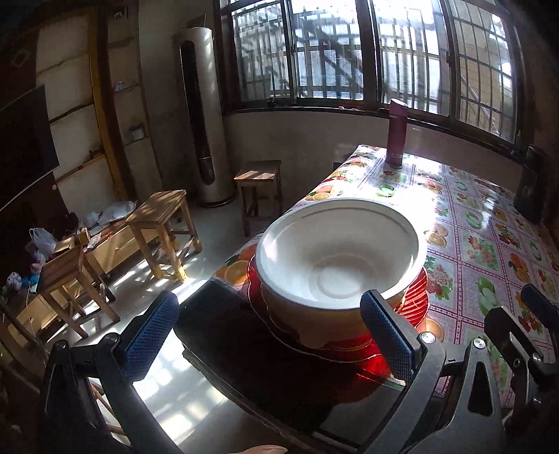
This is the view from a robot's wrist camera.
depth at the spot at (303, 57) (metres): 1.30
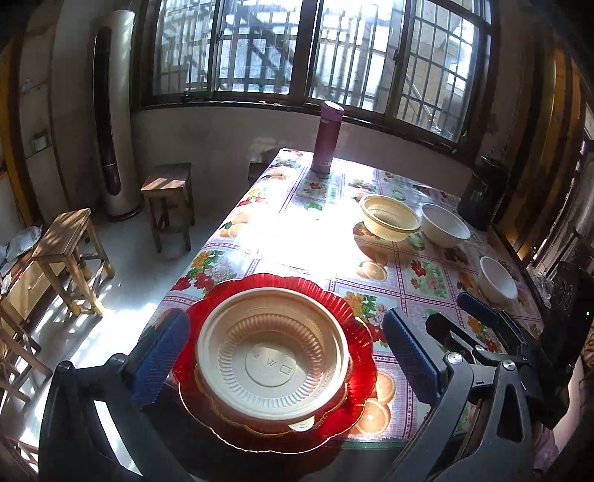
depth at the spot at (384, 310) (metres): 0.31
